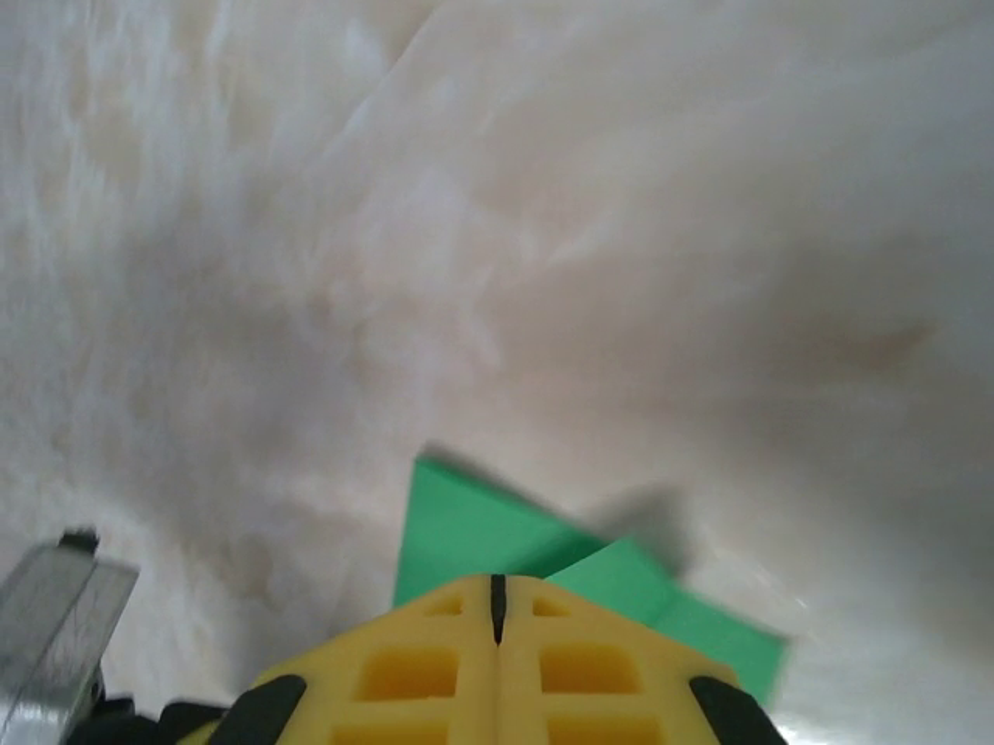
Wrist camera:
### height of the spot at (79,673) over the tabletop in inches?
approx. 3.1 inches

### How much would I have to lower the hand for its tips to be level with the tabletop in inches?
approx. 1.8 inches

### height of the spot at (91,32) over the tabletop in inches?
approx. 0.0 inches

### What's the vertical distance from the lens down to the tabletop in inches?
approx. 4.6 inches

